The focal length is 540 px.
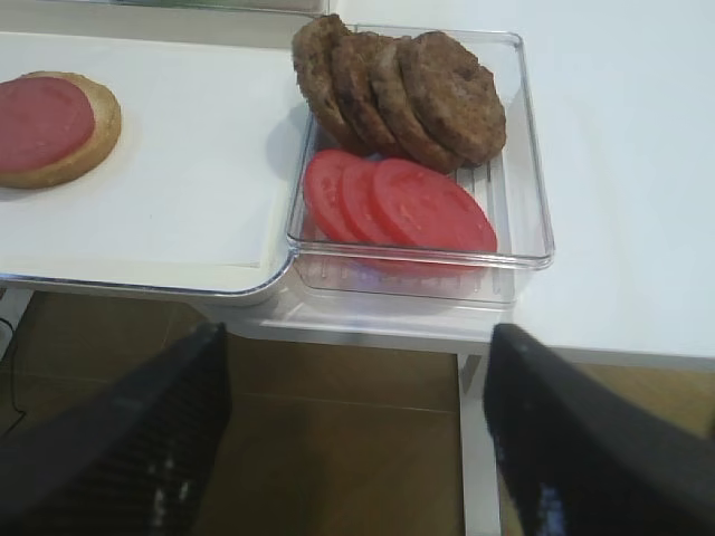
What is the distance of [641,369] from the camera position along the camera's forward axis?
318 millimetres

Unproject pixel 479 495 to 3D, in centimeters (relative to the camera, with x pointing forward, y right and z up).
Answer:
(100.4, 21.8, -44.6)

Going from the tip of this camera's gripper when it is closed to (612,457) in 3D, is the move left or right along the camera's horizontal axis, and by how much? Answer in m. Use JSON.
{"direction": "right", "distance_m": 0.031}

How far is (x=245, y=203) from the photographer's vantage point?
344 mm

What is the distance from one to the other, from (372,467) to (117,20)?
0.88 metres

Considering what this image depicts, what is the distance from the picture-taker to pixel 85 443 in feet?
0.23

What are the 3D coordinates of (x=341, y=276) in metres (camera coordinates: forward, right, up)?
(0.290, -0.010, -0.013)

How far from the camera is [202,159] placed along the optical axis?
36.6 centimetres

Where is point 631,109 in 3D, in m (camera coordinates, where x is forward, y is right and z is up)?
(0.408, 0.201, 0.105)

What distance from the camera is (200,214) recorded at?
1.109ft

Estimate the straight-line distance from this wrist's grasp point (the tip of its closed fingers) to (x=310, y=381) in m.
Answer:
1.06

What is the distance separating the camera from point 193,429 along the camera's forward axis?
0.10 metres

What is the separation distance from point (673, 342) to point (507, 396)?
238 millimetres

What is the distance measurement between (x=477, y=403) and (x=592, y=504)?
3.576 ft

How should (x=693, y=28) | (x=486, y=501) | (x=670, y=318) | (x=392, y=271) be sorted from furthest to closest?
(x=486, y=501)
(x=693, y=28)
(x=670, y=318)
(x=392, y=271)

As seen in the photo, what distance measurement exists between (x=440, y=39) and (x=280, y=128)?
0.12 meters

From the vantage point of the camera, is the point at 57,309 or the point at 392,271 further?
the point at 57,309

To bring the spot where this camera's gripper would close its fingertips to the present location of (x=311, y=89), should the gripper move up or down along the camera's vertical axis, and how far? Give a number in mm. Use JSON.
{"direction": "up", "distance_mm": 118}

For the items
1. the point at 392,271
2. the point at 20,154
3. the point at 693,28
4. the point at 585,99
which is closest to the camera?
the point at 392,271

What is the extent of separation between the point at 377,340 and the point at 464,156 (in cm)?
12.5

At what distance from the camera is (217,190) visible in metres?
0.35

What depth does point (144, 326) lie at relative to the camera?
1208 mm

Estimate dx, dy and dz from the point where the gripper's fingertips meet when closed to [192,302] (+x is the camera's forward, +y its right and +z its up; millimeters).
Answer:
(164, -87, -1)

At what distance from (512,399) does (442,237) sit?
7.65 inches

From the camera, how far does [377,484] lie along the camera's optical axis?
1.03 meters

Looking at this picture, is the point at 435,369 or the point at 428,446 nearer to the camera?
the point at 428,446

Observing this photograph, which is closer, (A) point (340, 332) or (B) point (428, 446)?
(A) point (340, 332)
